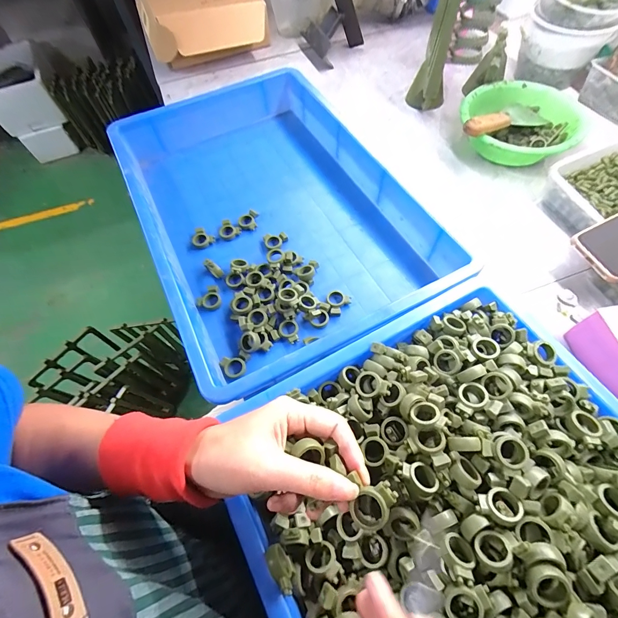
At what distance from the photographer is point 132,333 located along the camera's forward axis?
0.96m

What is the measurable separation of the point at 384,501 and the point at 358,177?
51.4 centimetres

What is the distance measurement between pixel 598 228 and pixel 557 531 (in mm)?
395

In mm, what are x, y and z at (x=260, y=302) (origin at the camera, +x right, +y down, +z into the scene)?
(-69, -9, 475)

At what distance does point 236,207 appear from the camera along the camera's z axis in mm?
569

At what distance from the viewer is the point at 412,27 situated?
0.84 metres

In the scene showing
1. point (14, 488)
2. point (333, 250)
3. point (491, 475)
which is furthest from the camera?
point (333, 250)

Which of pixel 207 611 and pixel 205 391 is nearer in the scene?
pixel 207 611

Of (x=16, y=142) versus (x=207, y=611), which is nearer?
(x=207, y=611)

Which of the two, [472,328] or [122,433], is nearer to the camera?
[122,433]

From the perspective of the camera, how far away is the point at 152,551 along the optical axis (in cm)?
27.5

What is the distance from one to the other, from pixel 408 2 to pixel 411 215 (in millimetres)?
671

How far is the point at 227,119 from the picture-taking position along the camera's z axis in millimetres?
659

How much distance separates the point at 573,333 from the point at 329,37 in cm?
77.9

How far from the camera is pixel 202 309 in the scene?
18.84 inches

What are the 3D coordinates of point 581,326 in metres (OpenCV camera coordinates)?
(0.336, 0.022, 0.409)

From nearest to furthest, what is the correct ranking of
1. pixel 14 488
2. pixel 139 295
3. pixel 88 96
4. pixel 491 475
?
pixel 14 488 < pixel 491 475 < pixel 139 295 < pixel 88 96

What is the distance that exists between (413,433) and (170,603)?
8.91 inches

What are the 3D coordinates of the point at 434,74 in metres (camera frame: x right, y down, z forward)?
(0.221, -0.412, 0.584)

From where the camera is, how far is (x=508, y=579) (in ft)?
0.82

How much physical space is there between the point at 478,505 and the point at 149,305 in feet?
4.84

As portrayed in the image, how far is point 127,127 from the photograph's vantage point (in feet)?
2.02

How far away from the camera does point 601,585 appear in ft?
0.79
